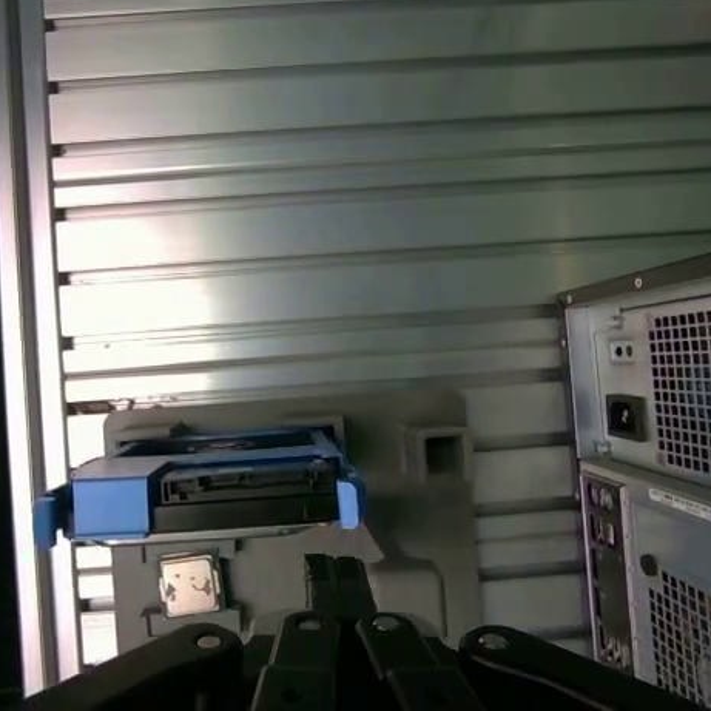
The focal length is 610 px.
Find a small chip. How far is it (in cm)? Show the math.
Pixel: (185, 583)
Opposite edges: (159, 588), (219, 581)
Span in the image = sqrt((219 - 159)^2 + (588 - 581)^2) = 60 px
Physical span: about 3.4 cm
Distance from the camera = focal length * physical span / span in the image = 610 * 3.4 / 60 = 34.6 cm
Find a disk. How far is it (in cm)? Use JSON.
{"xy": [208, 495], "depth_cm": 21.5}
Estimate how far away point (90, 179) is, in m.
0.373
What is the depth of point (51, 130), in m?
0.373
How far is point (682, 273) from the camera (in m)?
0.258
